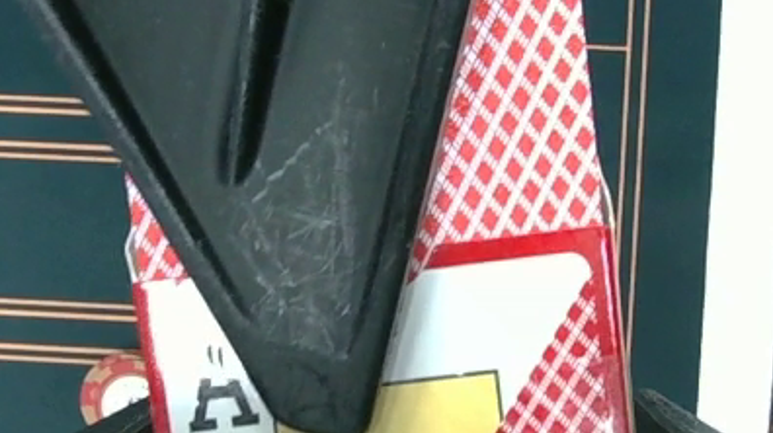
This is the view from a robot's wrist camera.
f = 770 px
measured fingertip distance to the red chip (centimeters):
22
